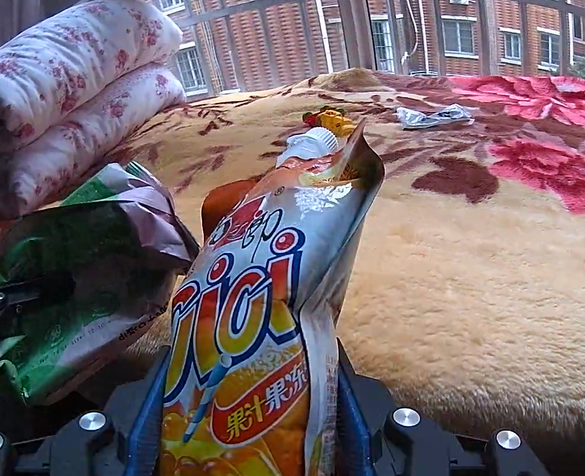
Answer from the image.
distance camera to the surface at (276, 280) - 0.09 m
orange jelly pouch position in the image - (248, 326)
